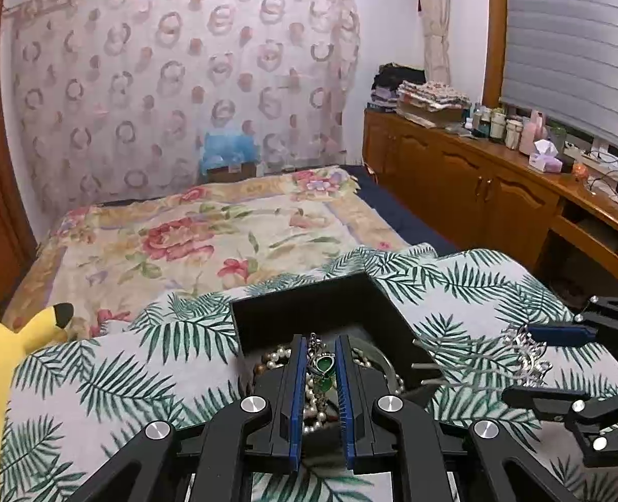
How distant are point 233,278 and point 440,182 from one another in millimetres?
1261

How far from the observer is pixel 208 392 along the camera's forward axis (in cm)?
23.8

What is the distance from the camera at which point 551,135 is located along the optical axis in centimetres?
111.5

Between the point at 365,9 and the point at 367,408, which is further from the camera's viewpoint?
the point at 365,9

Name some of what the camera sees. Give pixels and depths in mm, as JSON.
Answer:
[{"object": "floral blanket", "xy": [201, 236], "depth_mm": 1002}, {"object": "black box", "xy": [301, 306], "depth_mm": 274}, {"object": "wooden cabinet", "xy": [473, 175], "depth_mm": 1329}, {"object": "green heart pendant", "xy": [321, 366], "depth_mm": 127}]

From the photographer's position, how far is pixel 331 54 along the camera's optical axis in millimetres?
1759

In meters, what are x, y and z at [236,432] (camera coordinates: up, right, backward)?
(-0.045, -0.019, -0.067)

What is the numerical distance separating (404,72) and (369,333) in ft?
6.682

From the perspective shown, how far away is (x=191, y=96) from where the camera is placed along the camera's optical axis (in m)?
1.647

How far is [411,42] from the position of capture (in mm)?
1837

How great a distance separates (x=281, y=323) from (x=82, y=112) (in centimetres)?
198.2

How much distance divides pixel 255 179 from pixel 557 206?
4.261 ft

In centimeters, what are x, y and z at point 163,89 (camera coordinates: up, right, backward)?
(97.9, -88.4, -155.0)

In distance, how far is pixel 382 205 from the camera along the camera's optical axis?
1.216 meters

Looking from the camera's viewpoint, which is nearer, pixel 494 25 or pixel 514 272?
pixel 514 272

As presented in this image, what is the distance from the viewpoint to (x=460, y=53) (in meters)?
1.563

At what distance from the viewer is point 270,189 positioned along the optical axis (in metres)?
1.295

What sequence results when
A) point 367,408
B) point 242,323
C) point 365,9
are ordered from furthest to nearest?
point 365,9, point 242,323, point 367,408
